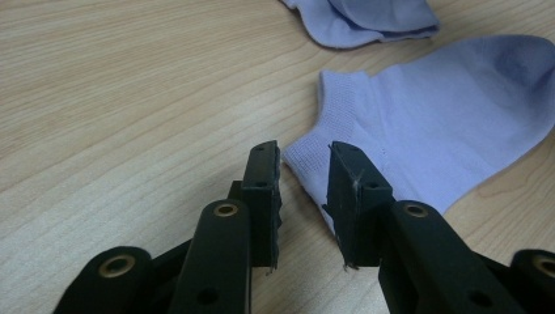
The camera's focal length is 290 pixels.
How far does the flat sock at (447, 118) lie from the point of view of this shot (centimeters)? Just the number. 16.0
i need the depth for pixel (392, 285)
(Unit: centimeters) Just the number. 6.7
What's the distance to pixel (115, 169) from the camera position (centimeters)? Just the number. 11.8
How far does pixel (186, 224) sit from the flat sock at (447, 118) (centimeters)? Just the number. 14.9
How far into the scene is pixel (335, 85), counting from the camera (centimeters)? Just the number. 14.6
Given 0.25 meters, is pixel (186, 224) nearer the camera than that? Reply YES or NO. YES
